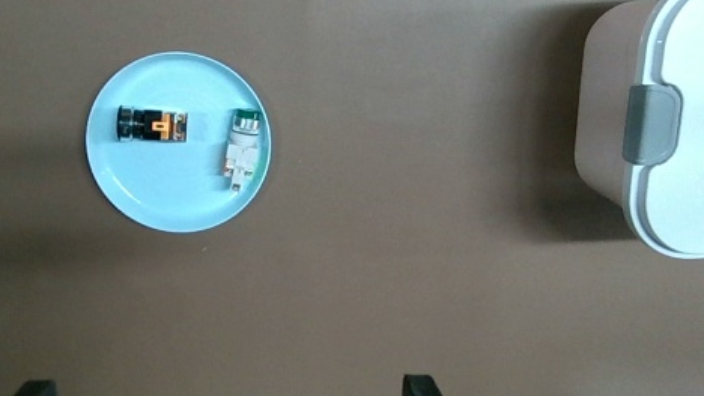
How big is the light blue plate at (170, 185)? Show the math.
True size: about 18.4 cm
Opposite edges: (86, 142), (270, 142)
Size in pixels = 270 - 86 = 184 px
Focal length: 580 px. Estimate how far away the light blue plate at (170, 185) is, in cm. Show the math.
Distance from the camera = focal length * true size / size in pixels = 580 * 18.4 / 184 = 58.0 cm
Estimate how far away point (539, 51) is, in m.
0.594
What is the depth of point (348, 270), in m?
0.641
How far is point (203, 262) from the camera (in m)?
0.632
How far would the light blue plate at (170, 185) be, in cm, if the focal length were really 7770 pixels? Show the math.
Distance from the camera = focal length * true size / size in pixels = 7770 * 18.4 / 184 = 777.0 cm
